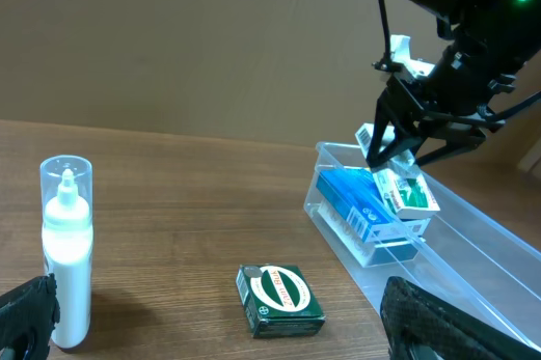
[request] left or right for the dark green box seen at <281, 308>
[reply] The dark green box is positioned to the gripper's right.
[request] Please estimate the fingertips' distance from the container seen at <474, 266>. I need it in cm. Roughly is fine.
[reply] The separation between the fingertips and the container seen at <474, 266> measures 39 centimeters.
[request] What's the camera's distance to the dark green box? I need it in cm. Roughly is fine.
[reply] The distance from the camera to the dark green box is 29 centimeters.
[request] Along the gripper frame's vertical axis, how far is the dark green box from where the gripper points? I need it in cm. Roughly is fine.
[reply] To bring the jaws onto the dark green box vertically in the wrist view, the gripper should travel 16 centimeters down.
